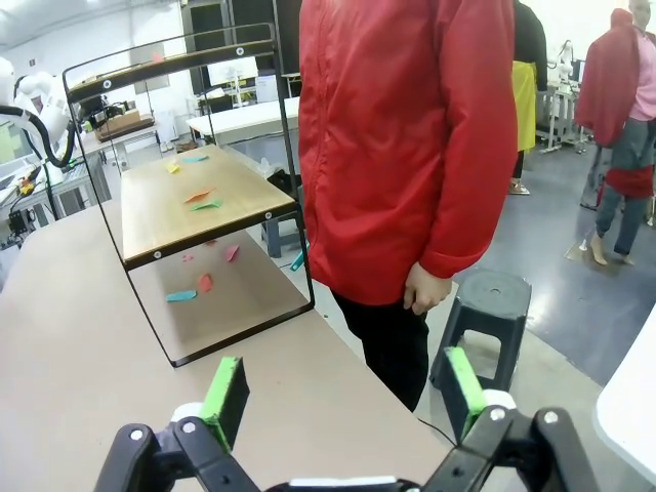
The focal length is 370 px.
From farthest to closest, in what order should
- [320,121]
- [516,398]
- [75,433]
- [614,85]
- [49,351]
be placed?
[614,85], [516,398], [320,121], [49,351], [75,433]

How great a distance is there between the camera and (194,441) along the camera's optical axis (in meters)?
0.087

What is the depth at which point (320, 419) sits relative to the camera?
1.163 ft

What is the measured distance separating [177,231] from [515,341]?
111.0 cm

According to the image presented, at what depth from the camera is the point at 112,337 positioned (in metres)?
0.477

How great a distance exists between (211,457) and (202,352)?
0.391 meters

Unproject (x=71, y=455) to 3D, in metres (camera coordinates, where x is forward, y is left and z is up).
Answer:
(0.305, 0.298, -0.230)

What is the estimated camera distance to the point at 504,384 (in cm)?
116.4

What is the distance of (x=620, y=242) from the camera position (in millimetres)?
1729

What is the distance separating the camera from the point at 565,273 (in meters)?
1.785

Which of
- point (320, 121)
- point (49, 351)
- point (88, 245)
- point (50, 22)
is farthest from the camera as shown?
point (50, 22)

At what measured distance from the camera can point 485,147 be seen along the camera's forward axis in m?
0.457

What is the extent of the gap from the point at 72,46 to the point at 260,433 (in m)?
6.656

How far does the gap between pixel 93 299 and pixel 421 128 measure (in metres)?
0.620

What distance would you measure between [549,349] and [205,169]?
4.893 feet

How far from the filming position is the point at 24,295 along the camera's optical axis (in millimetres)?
592

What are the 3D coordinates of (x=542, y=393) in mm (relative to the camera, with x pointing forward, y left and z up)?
(1174, -814, -521)

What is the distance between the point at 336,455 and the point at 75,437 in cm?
31.2

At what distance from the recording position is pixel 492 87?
42.2 centimetres

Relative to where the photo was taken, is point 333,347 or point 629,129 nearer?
point 333,347

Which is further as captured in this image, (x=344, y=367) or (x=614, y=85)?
(x=614, y=85)

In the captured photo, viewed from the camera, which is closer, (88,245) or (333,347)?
(333,347)

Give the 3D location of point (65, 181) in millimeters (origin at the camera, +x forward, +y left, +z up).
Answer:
(1845, 1641, 462)
